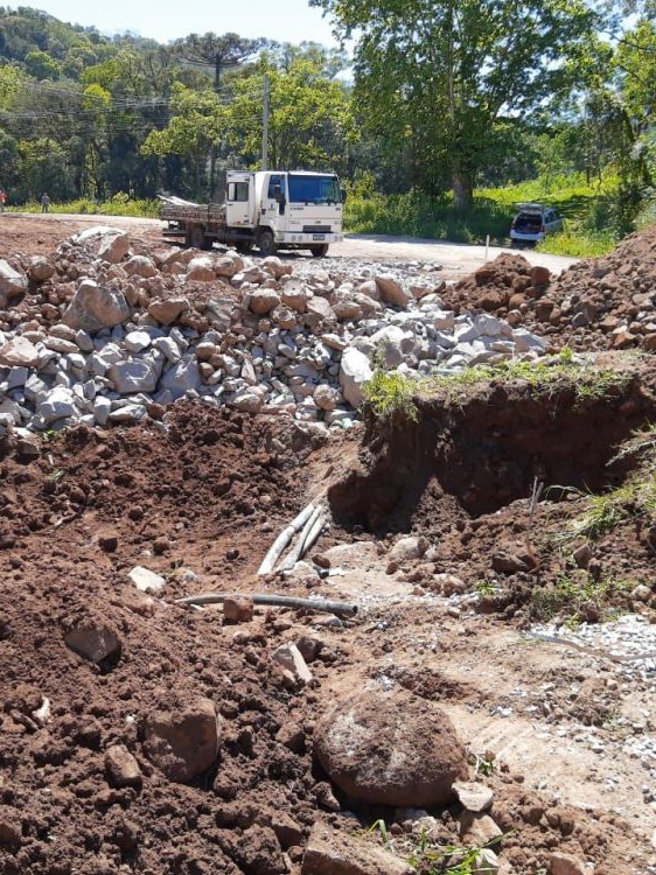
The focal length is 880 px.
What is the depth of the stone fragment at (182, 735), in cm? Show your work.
Edge pixels: (188, 700), (188, 783)
Actual span ~ 31.1 cm
Span in the image = 783 - 700 = 83 px
Depth = focal length * actual span / span in the image = 880 * 31.1 / 83 = 329.7 cm
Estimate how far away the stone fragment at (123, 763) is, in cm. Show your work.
Edge pixels: (122, 745), (122, 787)
Actual span ~ 15.2 cm
Span in the image = 787 - 745 = 42 px
Depth = focal length * actual span / span in the image = 880 * 15.2 / 42 = 318.5 cm
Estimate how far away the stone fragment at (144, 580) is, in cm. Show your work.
Edge pixels: (129, 572), (164, 590)
Actual span ~ 26.0 cm
Span in the image = sqrt((164 - 129)**2 + (590 - 572)**2) = 39 px
Depth = focal length * actual span / span in the image = 880 * 26.0 / 39 = 586.7 cm
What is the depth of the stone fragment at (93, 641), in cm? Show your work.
Edge pixels: (68, 624), (119, 656)
Actual span ~ 25.3 cm
Span in the image = sqrt((119 - 68)**2 + (656 - 624)**2) = 60 px
Depth = focal length * actual span / span in the image = 880 * 25.3 / 60 = 371.1 cm
